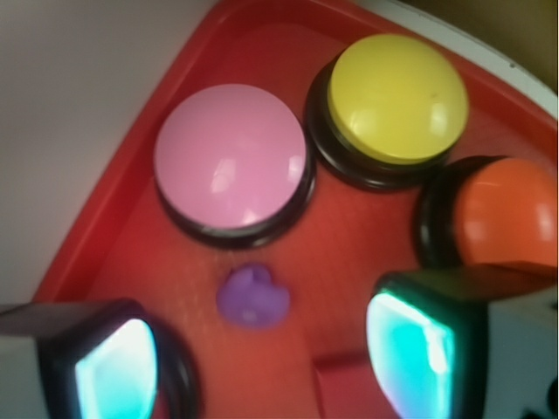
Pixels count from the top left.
> Give the depth of the point at [355, 65] relative to the camera.
Roughly 5 inches from the viewpoint.
> Need depth of the point at [142, 147] from the camera.
It's 6 inches away.
> Could you estimate how far the point at [555, 216] is from the camera?
Roughly 5 inches from the viewpoint.
> Give me the range from the camera to the point at [453, 122].
It's about 5 inches away.
> Pick the nearer of the point at [413, 193] and the point at [427, 140].
The point at [427, 140].
